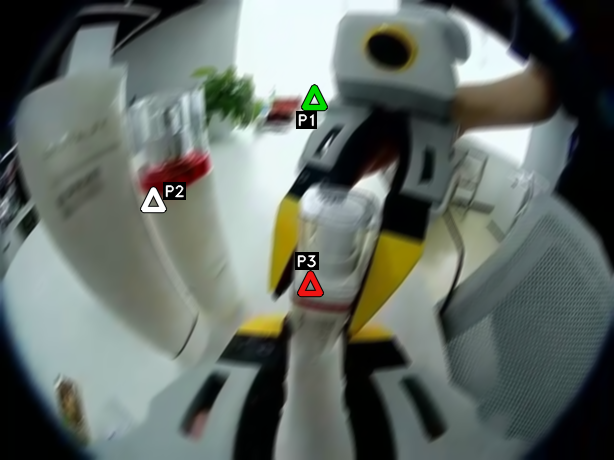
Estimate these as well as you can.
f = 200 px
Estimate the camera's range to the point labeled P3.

About 0.08 meters

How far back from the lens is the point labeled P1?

About 1.91 meters

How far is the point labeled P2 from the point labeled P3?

About 0.08 meters

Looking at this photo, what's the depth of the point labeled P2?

About 0.08 meters

